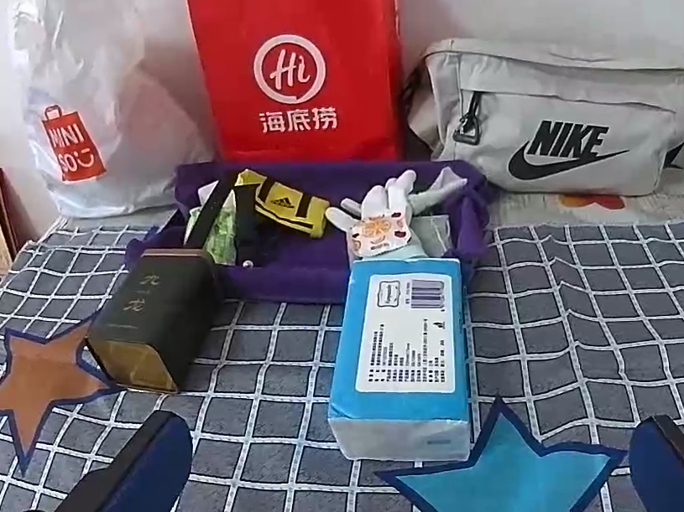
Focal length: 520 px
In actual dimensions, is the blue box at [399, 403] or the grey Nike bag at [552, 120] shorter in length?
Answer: blue box
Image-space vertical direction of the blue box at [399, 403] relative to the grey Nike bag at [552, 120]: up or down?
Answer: down
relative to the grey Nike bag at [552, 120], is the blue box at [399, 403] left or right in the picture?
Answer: left
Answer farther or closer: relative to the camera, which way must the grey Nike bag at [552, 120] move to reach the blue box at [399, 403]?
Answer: closer
